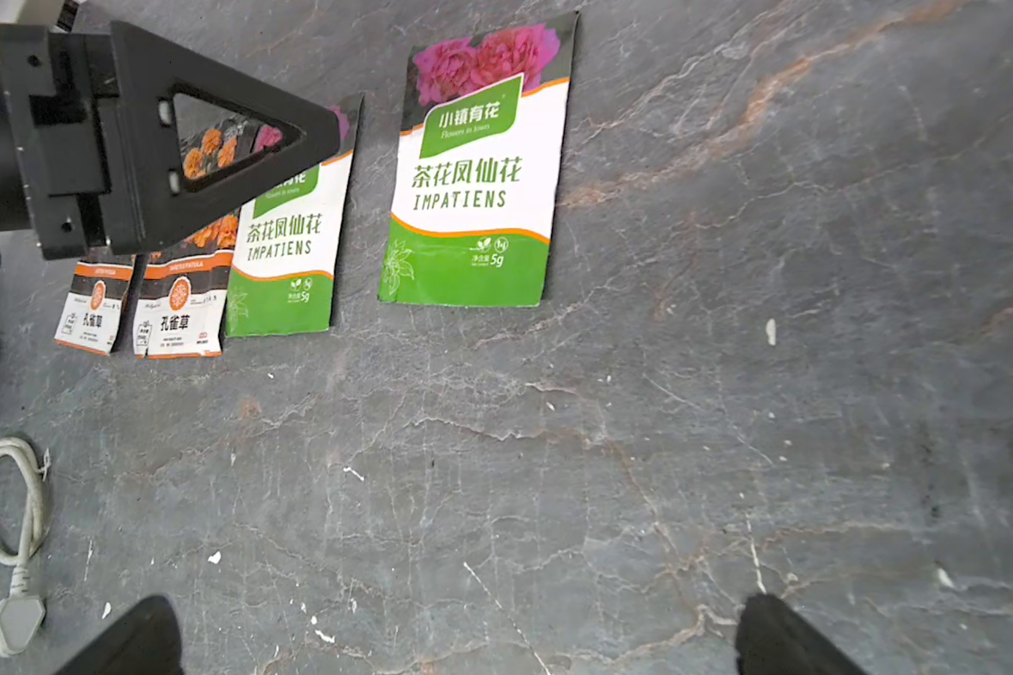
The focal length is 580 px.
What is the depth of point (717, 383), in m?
0.217
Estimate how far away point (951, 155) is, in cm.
19.4
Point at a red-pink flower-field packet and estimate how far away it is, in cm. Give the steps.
Position in the image: (487, 87)
Endpoints: (459, 304), (494, 31)
Size in pixels = √((494 - 459)² + (304 - 31)²) = 275 px
Physical size ≈ 14.4 cm
Distance = focal length × physical size / size in pixels = 580 × 14.4 / 275 = 30.4 cm
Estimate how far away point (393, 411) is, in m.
0.298
